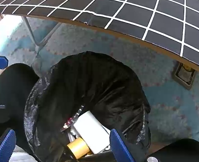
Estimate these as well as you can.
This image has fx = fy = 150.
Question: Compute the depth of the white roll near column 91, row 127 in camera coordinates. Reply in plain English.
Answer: Relative to the camera, the white roll near column 91, row 127 sits at a depth of 33.4 cm.

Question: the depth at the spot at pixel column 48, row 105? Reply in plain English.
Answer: The distance from the camera to the spot at pixel column 48, row 105 is 28.8 cm.

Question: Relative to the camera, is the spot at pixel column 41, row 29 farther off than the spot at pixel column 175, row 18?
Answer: Yes

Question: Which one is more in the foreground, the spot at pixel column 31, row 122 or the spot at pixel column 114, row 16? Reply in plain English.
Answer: In the depth comparison of the spot at pixel column 31, row 122 and the spot at pixel column 114, row 16, the closer one is the spot at pixel column 114, row 16.

